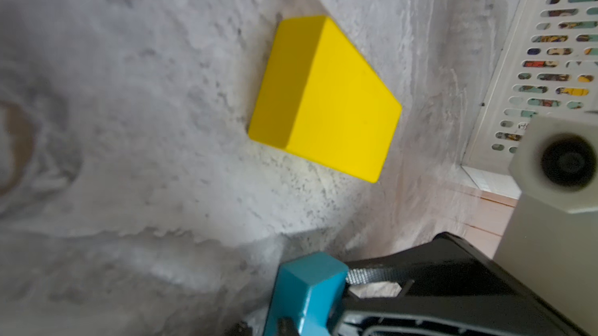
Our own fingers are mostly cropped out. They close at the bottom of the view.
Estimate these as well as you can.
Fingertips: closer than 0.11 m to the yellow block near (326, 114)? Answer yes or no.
yes

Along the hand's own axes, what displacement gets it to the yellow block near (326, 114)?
right: 0.016 m, up: 0.070 m, forward: 0.008 m

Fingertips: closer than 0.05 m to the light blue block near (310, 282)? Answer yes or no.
yes

